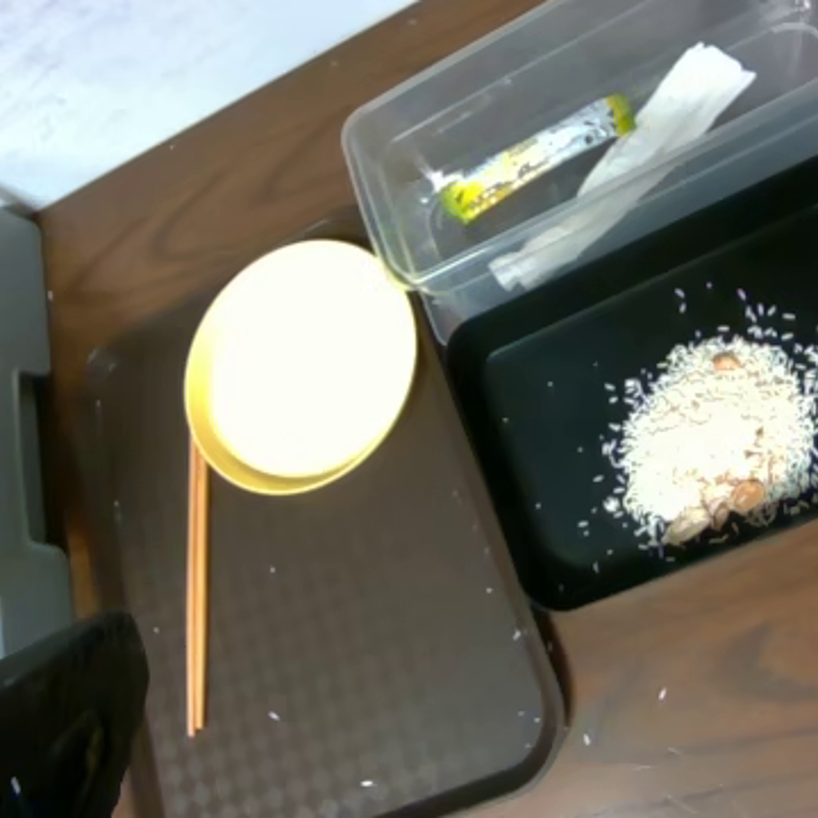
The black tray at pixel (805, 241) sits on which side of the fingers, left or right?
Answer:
right
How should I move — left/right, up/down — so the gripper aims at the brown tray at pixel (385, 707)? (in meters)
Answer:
left by 0.071, down by 0.287
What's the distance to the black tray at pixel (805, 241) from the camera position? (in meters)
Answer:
0.446
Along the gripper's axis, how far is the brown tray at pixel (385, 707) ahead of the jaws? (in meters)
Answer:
0.264
